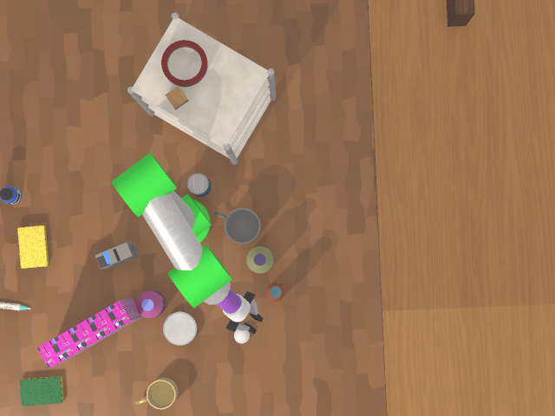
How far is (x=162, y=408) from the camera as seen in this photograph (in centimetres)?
374.4

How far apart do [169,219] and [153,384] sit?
0.697 m

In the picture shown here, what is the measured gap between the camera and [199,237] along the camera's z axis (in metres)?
3.806

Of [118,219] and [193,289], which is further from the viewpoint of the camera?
[118,219]

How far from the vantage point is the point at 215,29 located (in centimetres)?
386.0

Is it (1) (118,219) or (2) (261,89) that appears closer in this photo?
(2) (261,89)

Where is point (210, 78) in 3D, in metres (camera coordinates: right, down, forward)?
(-0.149, -0.287, 3.342)

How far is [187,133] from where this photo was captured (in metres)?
3.842

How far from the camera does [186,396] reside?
12.552 ft

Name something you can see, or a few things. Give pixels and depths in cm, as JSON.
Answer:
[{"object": "can", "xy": [199, 185], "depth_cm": 371.1}, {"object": "mug", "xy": [160, 393], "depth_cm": 382.3}]

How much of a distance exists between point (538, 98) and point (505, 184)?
27.8 centimetres

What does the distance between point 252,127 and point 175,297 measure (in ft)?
1.556

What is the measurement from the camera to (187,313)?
3812 millimetres

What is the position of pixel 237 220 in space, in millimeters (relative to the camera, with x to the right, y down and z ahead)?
(-102, 32, 3838)

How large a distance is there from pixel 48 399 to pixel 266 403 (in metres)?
0.547

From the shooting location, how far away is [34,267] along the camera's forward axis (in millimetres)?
3813

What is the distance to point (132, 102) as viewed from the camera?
3.855 metres
